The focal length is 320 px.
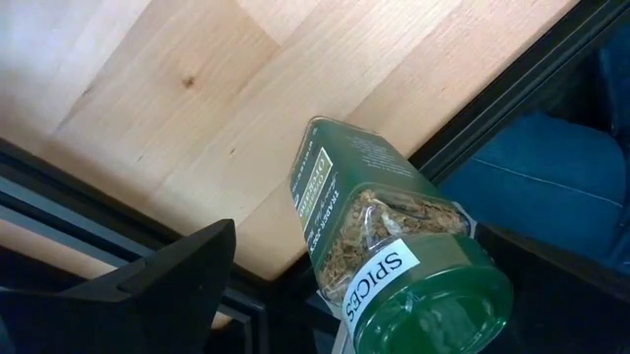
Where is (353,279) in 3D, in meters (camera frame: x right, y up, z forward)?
(0.010, -0.027, 0.086)

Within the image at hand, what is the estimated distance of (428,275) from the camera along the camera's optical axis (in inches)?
2.87

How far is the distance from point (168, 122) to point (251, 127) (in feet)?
0.125

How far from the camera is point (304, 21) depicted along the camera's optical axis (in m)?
0.140

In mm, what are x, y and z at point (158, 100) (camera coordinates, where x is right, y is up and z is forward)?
(-72, 36, 143)

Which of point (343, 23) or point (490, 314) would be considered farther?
point (343, 23)

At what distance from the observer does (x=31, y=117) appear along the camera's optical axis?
0.136 m

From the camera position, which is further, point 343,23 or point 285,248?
point 285,248

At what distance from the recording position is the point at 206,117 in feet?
0.497

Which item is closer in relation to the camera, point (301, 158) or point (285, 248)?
point (301, 158)

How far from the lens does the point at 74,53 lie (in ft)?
0.419

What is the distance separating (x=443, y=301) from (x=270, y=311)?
0.141 m

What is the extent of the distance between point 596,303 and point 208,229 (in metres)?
0.094

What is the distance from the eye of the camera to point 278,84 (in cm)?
15.1

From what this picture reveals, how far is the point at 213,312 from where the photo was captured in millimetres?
91

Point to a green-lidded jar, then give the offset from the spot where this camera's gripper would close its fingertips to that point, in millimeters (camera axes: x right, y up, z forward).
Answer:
(395, 236), offset (10, 4, -25)

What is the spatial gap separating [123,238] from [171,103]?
0.225ft

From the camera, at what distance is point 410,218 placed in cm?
8.9
